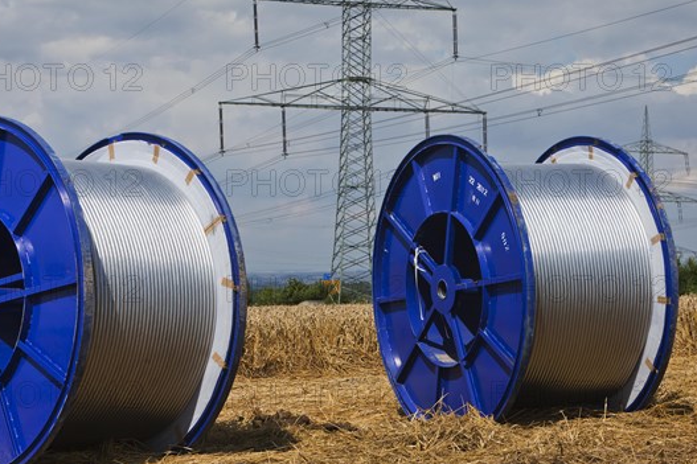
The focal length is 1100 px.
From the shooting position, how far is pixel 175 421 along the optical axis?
9678mm

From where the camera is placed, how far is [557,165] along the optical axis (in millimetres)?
11650

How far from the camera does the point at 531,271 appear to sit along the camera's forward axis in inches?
397

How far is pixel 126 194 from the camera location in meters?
9.33

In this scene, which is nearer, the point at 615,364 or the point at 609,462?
the point at 609,462

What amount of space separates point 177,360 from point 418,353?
3578 mm

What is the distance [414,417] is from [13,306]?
3994 mm

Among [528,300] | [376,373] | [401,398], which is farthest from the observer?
[376,373]

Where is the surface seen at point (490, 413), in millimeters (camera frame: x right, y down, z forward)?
(1371, 1755, 10684)

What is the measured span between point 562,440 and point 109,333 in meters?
3.89

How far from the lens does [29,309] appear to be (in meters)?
8.84

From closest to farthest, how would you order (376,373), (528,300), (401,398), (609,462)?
1. (609,462)
2. (528,300)
3. (401,398)
4. (376,373)

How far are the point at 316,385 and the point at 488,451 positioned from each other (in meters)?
7.10

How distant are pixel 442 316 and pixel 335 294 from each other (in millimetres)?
28372

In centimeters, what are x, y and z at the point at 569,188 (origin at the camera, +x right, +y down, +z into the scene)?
(223, -44, 1111)

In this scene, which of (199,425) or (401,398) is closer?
(199,425)

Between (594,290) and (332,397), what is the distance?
14.1 feet

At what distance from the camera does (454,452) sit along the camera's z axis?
9.16 meters

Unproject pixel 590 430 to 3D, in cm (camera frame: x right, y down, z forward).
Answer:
(220, 180, 1002)

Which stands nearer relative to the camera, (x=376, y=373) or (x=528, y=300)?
(x=528, y=300)

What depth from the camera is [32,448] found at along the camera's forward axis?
8630mm

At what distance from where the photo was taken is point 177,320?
9.22m

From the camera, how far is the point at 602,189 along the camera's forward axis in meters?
11.3
